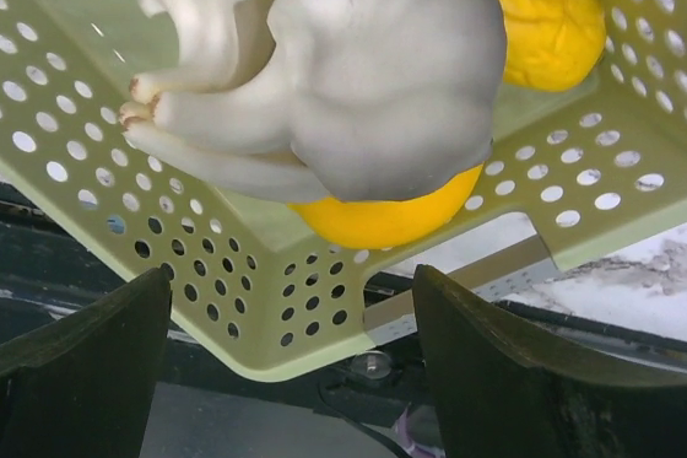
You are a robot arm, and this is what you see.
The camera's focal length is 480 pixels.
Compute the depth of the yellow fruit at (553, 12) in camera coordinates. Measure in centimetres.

16.1 cm

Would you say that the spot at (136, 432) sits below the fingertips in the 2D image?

yes

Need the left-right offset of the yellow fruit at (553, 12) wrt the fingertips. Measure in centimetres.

8.9 cm right

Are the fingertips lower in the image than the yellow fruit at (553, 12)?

yes

